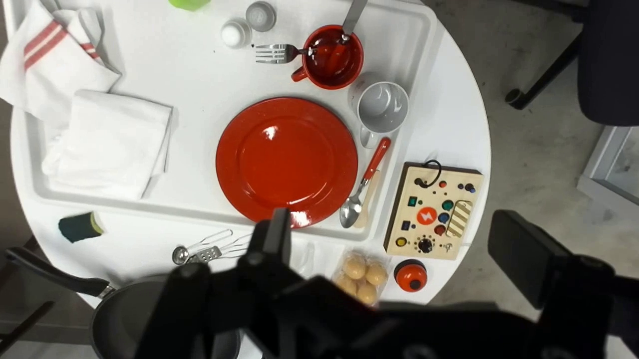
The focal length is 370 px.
The distance from the camera to pixel <278, 137> is 0.647 metres.
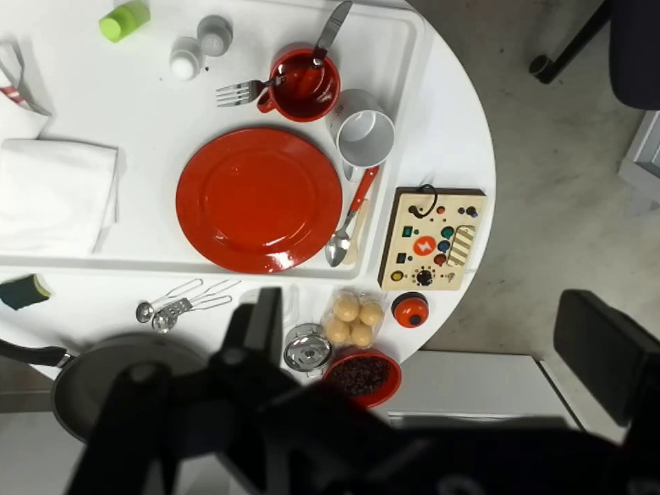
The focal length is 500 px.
The distance from the camera to pixel <645, 112> is 1.632 metres.
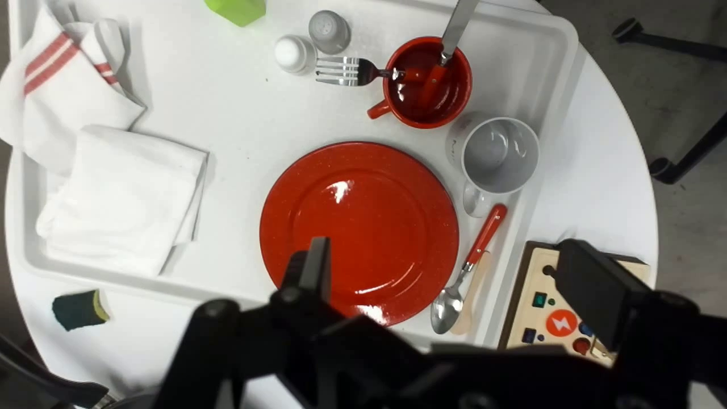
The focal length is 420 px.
The distance from the camera to pixel <163, 390> is 0.084 metres.
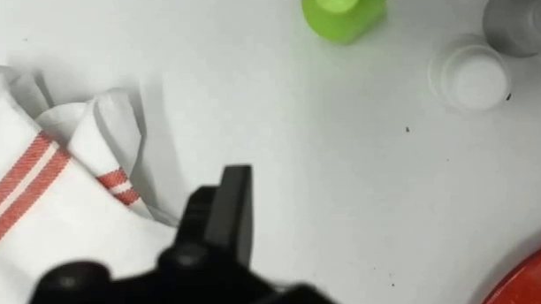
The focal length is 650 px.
The distance from the camera to pixel <530, 286> is 0.387 metres.
